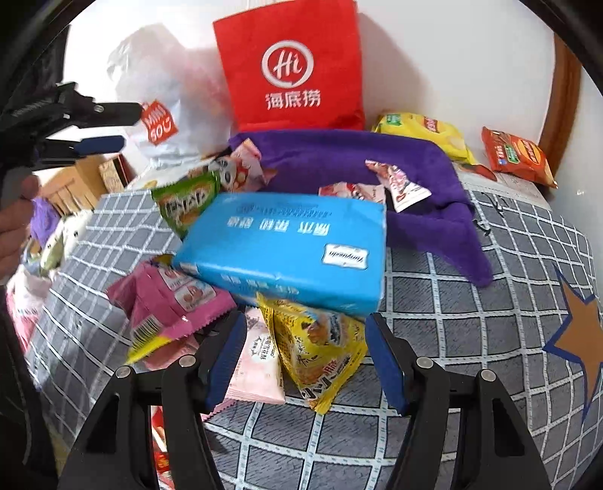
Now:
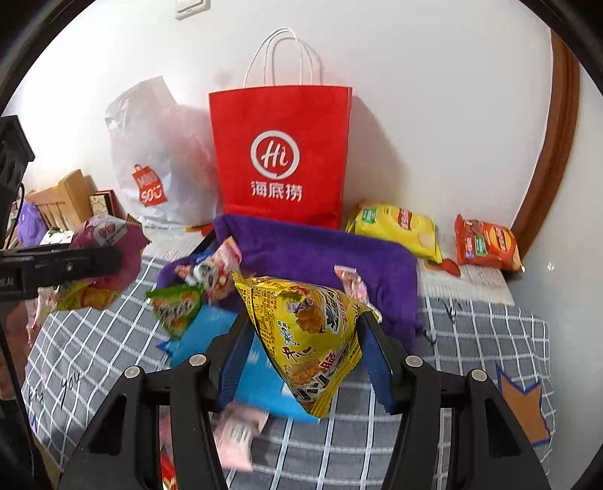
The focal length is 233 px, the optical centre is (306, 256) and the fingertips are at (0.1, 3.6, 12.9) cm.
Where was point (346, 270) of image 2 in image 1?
[379, 163]
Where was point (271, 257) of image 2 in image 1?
[296, 162]
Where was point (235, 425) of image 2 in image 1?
[259, 337]
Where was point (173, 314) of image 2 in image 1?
[182, 207]
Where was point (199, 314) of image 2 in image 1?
[213, 202]
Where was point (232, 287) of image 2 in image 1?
[253, 188]
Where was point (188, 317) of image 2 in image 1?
[199, 208]
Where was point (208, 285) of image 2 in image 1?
[225, 181]
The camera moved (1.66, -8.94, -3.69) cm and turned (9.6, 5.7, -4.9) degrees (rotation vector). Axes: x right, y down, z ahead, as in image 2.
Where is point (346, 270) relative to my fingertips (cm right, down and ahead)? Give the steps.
Same point in image 1: (379, 163)
Lens distortion: too large to triangulate
Estimated depth ≈ 34.8 cm
Right of the camera = (x - centre x) × depth / focal length = (346 - 306) × 34.8 / 233 = 6.0 cm
Down from the camera = (y - centre y) × depth / focal length = (270 - 256) × 34.8 / 233 = 2.1 cm
From the fingertips = (right, down, depth) - fingertips = (6.0, 2.1, 34.8) - (0.1, 3.6, 12.9) = (5.9, -1.5, 21.9) cm
Is that point where the fingertips would close? no
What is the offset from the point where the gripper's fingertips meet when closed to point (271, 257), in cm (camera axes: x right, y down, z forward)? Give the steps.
Same point in image 1: (296, 162)
Lens distortion: too large to triangulate
Estimated depth ≈ 38.5 cm
Right of the camera = (x - centre x) × depth / focal length = (271 - 306) × 38.5 / 233 = -5.8 cm
Down from the camera = (y - centre y) × depth / focal length = (257 - 256) × 38.5 / 233 = 0.2 cm
From the fingertips = (right, down, depth) - fingertips = (-5.8, 0.2, 38.5) - (0.1, 3.6, 12.9) = (-5.9, -3.4, 25.6) cm
Is that point where the fingertips would close? no
